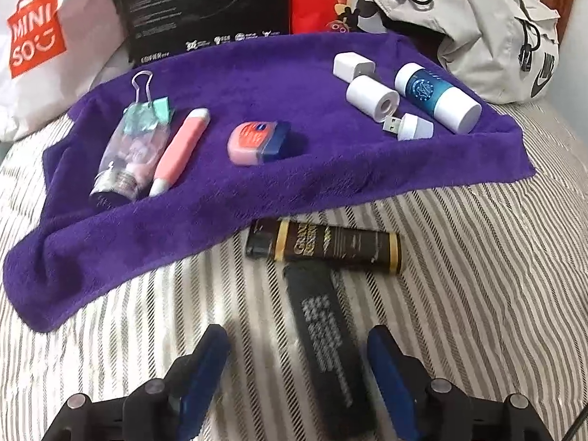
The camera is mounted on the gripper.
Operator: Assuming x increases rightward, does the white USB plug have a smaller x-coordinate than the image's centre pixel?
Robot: no
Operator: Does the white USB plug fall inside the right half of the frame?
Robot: yes
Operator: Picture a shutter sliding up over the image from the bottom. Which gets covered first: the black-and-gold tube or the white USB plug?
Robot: the black-and-gold tube
